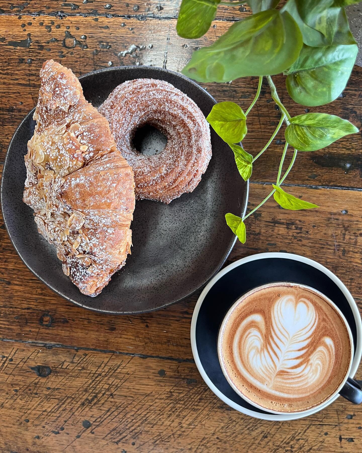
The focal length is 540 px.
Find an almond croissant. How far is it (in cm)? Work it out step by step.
Location: (77, 183)
Edges: (52, 60), (101, 290)
Apparent span = sqrt((101 - 52)^2 + (290 - 60)^2) = 235 px
Real span: about 18.1 cm
Distance from the camera = focal length * real span / apparent span = 540 * 18.1 / 235 = 41.6 cm
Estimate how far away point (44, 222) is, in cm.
43.6
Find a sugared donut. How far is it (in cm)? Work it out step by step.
Location: (169, 122)
Edges: (131, 80), (187, 191)
Apparent span = sqrt((187 - 131)^2 + (191 - 80)^2) = 124 px
Real span: about 10.3 cm
Distance from the camera = focal length * real span / apparent span = 540 * 10.3 / 124 = 44.9 cm
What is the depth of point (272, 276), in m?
0.46
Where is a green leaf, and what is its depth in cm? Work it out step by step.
Location: (248, 49)
Edges: (184, 74), (298, 30)
Apparent span = sqrt((298 - 184)^2 + (74 - 30)^2) = 122 px
Real span: about 6.8 cm
Distance from the camera = focal length * real span / apparent span = 540 * 6.8 / 122 = 30.1 cm
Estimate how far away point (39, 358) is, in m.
0.50
